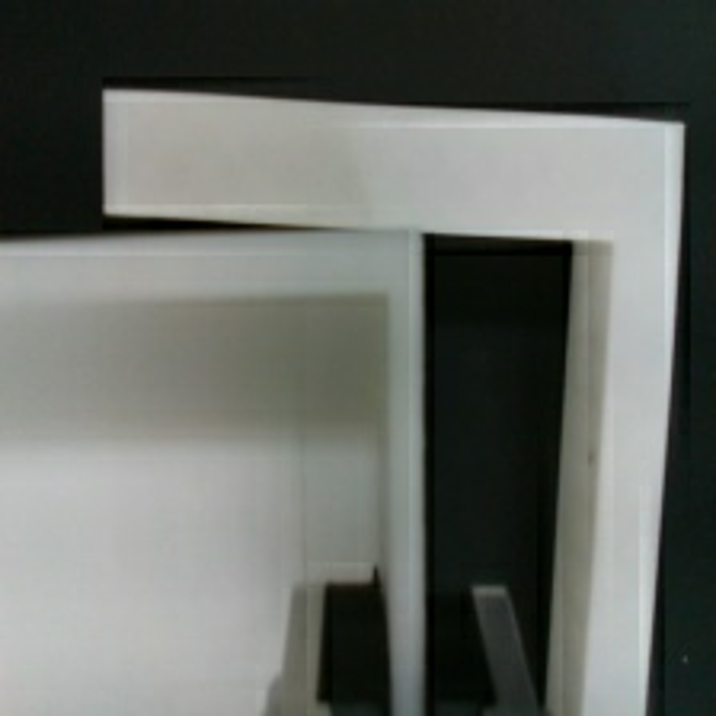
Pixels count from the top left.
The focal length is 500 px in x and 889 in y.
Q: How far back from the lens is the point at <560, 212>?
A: I'd estimate 0.150 m.
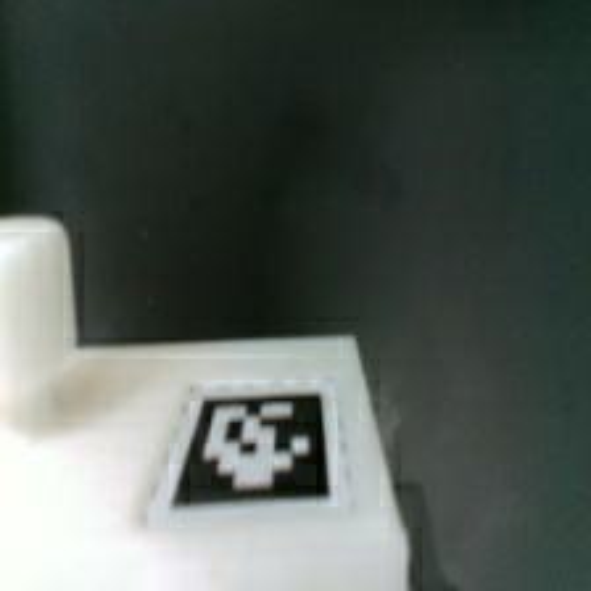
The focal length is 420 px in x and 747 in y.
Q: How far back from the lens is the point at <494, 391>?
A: I'd estimate 0.139 m.
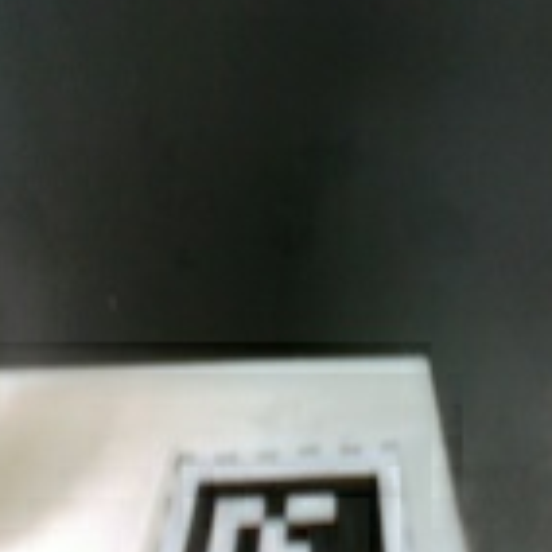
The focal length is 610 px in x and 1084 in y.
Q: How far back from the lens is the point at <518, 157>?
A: I'd estimate 0.122 m.
